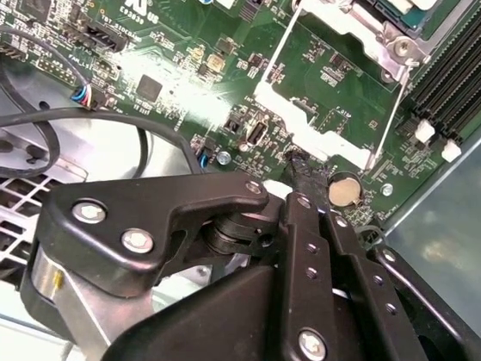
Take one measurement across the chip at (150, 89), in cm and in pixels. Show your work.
True size ≈ 1.1 cm
Opposite edges: (138, 83), (159, 93)
Apparent size = √((159 - 138)² + (93 - 83)²) = 23 px
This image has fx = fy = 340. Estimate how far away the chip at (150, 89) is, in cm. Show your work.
Depth = focal length × true size / apparent size = 340 × 1.1 / 23 = 16.3 cm
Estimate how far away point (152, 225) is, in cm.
7.7
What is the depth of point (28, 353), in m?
0.160
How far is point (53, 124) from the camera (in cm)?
19.8
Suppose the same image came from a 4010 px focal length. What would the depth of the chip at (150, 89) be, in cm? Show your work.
Depth = focal length × true size / apparent size = 4010 × 1.1 / 23 = 191.8 cm
